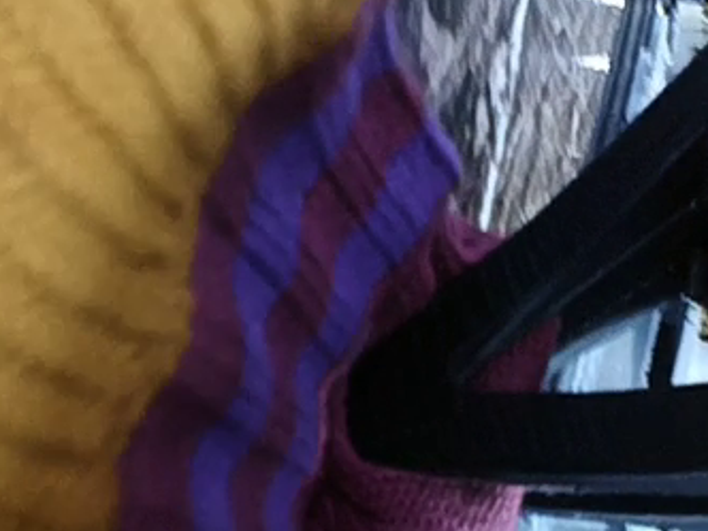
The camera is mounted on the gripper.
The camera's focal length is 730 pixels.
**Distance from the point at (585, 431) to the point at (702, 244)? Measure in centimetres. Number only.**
4.3

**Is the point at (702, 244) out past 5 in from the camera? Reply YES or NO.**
NO

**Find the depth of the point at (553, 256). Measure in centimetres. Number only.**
9.0

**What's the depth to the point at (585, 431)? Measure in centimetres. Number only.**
7.7

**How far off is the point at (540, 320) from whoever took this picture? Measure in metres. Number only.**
0.092

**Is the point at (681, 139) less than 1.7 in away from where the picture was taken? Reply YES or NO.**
NO

